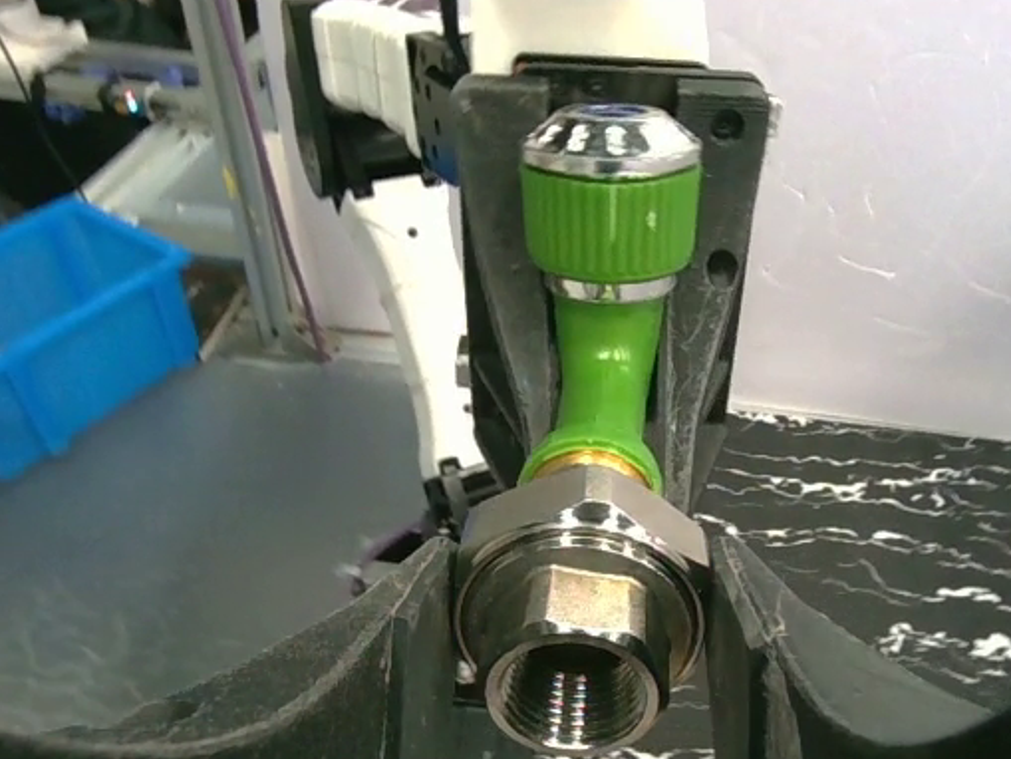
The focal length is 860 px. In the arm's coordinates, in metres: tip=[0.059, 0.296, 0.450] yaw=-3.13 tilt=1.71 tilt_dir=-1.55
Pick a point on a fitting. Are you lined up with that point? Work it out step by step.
Fitting: at (582, 557)
Spot straight below the gripper: (583, 557)
Error right in the picture ≈ 0.000 m
Error up in the picture ≈ -0.017 m
Picture right, in the arm's axes = (cos(yaw), sin(yaw)) = (cos(-3.13), sin(-3.13)) = (-1.000, -0.012)
Picture up, in the arm's axes = (-sin(yaw), cos(yaw)) = (0.012, -1.000)
Move = error right · picture right + error up · picture up = 0.000 · (-1.000, -0.012) + (-0.017) · (0.012, -1.000) = (0.000, 0.017) m
Target = tip + move = (0.059, 0.296) + (0.000, 0.017) = (0.059, 0.313) m
Distance to move = √(0.000² + 0.017²) = 0.017 m
Lined up (within 0.02 m)? 0.017 < 0.02, so yes
